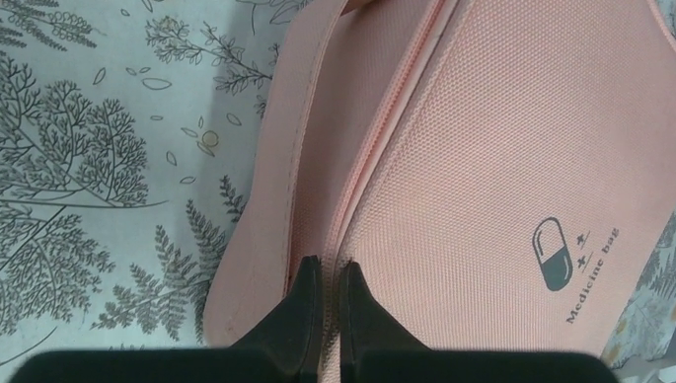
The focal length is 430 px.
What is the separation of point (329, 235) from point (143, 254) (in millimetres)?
107

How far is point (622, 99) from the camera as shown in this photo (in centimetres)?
19.2

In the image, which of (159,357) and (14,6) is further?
(14,6)

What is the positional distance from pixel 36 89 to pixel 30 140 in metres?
0.019

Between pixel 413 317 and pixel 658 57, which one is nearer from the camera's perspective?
pixel 413 317

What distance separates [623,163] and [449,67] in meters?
0.127

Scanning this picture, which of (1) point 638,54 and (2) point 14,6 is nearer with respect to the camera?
(2) point 14,6

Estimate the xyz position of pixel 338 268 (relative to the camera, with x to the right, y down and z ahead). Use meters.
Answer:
(0.000, 0.023, 0.128)

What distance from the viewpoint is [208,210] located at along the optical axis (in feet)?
0.666

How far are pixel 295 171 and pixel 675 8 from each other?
0.426 meters

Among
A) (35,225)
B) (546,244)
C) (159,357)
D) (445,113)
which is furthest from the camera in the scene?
(546,244)

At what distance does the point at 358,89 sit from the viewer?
136mm

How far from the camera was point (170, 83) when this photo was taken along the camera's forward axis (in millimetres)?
182

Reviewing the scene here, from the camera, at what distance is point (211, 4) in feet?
0.601

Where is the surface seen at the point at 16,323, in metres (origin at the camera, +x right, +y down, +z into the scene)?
(-0.132, 0.054, 0.171)

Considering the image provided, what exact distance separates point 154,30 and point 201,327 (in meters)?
0.141

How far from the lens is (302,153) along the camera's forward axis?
146mm

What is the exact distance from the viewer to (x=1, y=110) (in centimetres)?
15.4

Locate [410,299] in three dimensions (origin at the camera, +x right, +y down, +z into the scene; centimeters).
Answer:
(2.7, 4.0, 15.6)

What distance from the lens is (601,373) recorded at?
0.105 ft

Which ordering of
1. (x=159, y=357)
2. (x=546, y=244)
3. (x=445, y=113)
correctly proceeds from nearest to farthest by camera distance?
(x=159, y=357), (x=445, y=113), (x=546, y=244)

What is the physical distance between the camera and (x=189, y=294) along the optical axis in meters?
0.208

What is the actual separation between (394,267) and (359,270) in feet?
0.084
